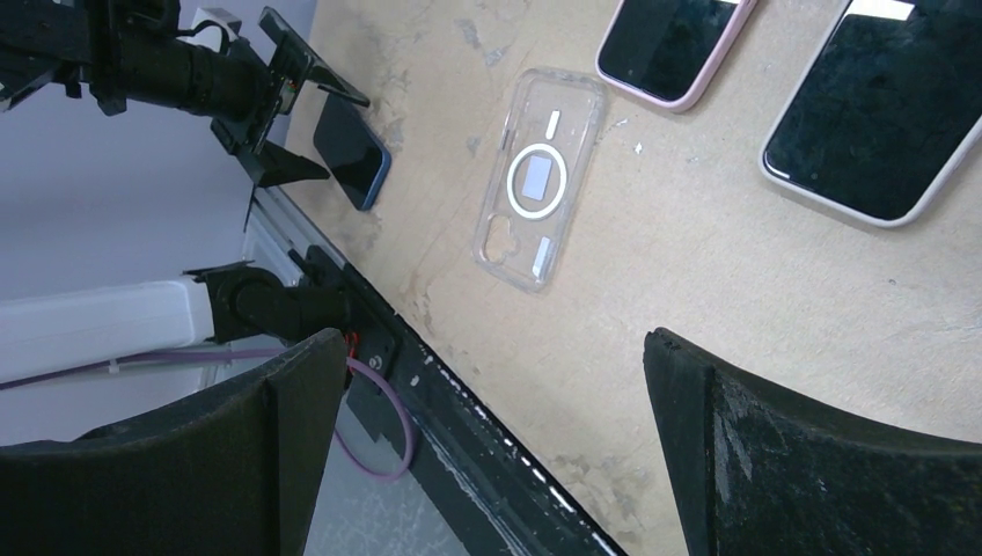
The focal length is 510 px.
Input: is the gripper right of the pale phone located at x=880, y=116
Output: Nope.
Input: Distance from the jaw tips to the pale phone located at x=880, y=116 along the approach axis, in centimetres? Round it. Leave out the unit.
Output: 12
